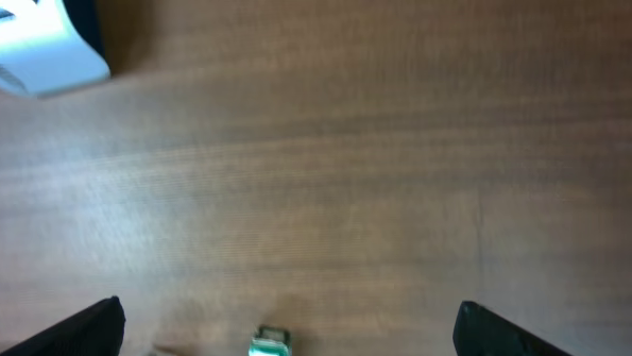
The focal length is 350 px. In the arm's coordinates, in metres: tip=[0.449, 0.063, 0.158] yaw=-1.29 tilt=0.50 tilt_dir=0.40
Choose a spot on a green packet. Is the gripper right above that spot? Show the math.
Green packet: at (269, 344)
Where the gripper would land: (304, 251)
Offset right in the picture: about -0.023 m
Offset up in the picture: about -0.060 m
Picture right, in the arm's axes = (cos(yaw), sin(yaw)) = (cos(-1.29), sin(-1.29)) = (0.277, -0.961)
Picture up, in the arm's axes = (-sin(yaw), cos(yaw)) = (0.961, 0.277)
Move = offset right * picture right + offset up * picture up = -0.023 * (0.277, -0.961) + (-0.060) * (0.961, 0.277) = (-0.064, 0.005) m
Target = tip + move = (0.449, 0.063) + (-0.064, 0.005) = (0.385, 0.068) m
Length of the move = sqrt((-0.064)^2 + 0.005^2) = 0.064 m
Lined up (within 0.02 m)? 0.064 >= 0.02, so no
